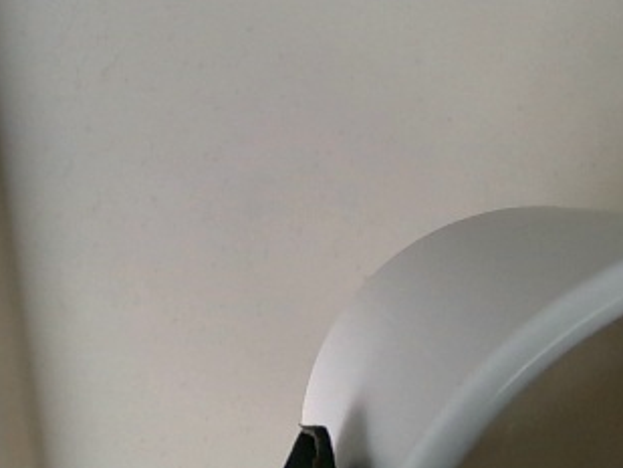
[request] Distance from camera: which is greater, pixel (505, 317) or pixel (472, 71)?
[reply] Pixel (472, 71)
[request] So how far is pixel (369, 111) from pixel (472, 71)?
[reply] Roughly 30 mm
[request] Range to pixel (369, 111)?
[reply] Roughly 223 mm
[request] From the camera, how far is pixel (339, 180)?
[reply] Roughly 220 mm
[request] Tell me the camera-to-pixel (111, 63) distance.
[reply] Roughly 221 mm
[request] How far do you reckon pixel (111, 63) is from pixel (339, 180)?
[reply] Roughly 70 mm
